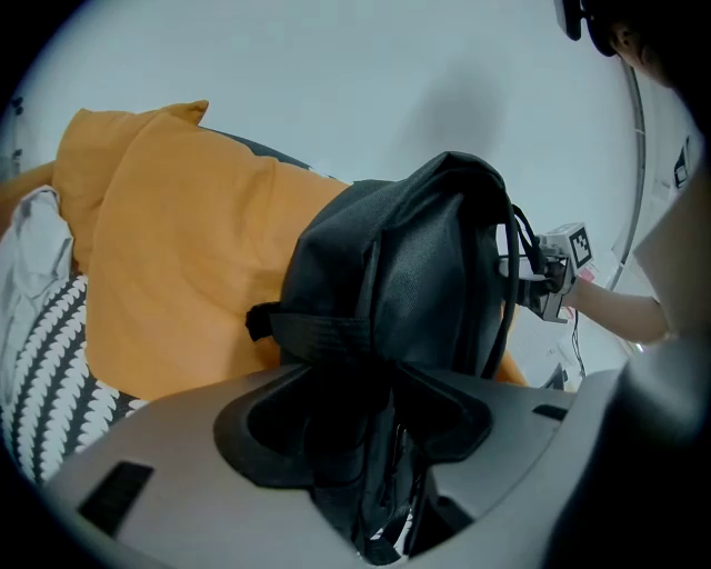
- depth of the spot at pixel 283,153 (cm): 30.1
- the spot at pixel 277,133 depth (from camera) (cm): 28.8
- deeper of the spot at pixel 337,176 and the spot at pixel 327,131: spot at pixel 337,176
